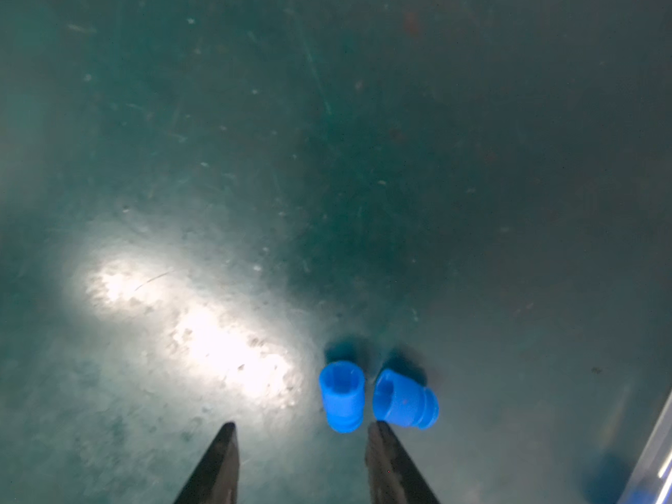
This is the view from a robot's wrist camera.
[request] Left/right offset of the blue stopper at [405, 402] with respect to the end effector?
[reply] Around 3.6 cm to the right.
